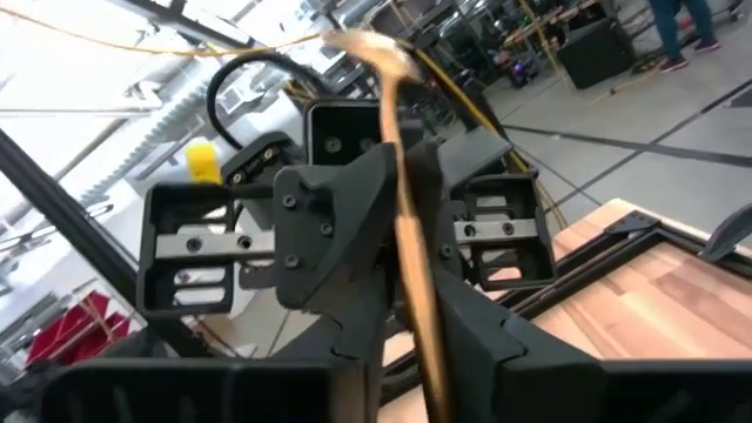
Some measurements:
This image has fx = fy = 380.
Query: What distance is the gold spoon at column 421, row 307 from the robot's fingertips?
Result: around 2.1 centimetres
